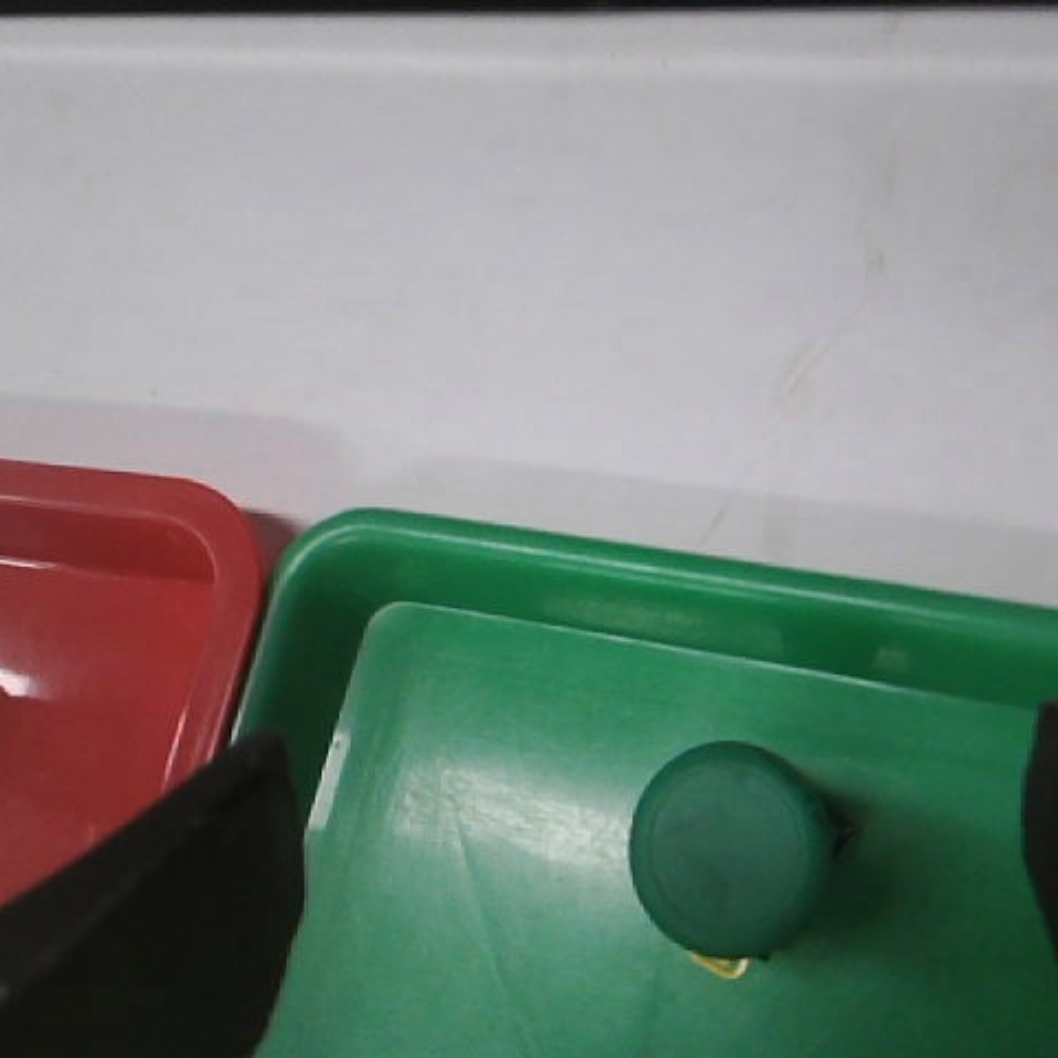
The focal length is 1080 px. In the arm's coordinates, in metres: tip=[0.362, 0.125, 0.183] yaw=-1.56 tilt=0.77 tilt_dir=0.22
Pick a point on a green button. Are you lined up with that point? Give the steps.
Green button: at (732, 843)
Going straight down, the gripper lands at: (779, 862)
Gap right in the image ≈ -0.009 m
Gap up in the image ≈ 0.004 m
Image right, in the arm's axes = (cos(yaw), sin(yaw)) = (cos(-1.56), sin(-1.56)) = (0.011, -1.000)
Image up, in the arm's axes = (-sin(yaw), cos(yaw)) = (1.000, 0.011)
Move = gap right × image right + gap up × image up = -0.009 × (0.011, -1.000) + 0.004 × (1.000, 0.011) = (0.004, 0.009) m
Goal = tip + move = (0.362, 0.125) + (0.004, 0.009) = (0.366, 0.134) m
Distance to move = √(0.004² + 0.009²) = 0.010 m
Lined up (within 0.02 m)? 0.010 < 0.02, so yes
